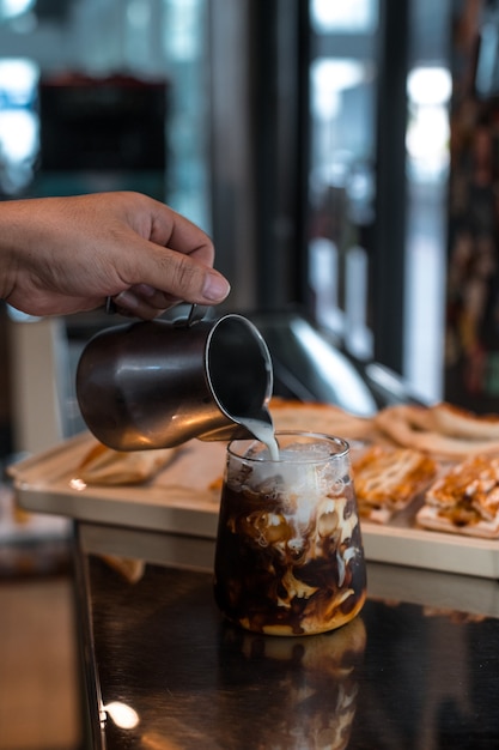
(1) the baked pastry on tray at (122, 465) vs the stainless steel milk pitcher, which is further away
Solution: The baked pastry on tray is more distant.
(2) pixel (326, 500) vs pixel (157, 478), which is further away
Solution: Pixel (157, 478) is more distant.
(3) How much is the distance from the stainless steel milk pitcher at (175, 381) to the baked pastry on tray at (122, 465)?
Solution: Straight line: 16.9cm.
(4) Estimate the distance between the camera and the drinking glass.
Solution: Estimated at 81.4cm.
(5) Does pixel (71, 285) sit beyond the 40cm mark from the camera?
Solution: yes
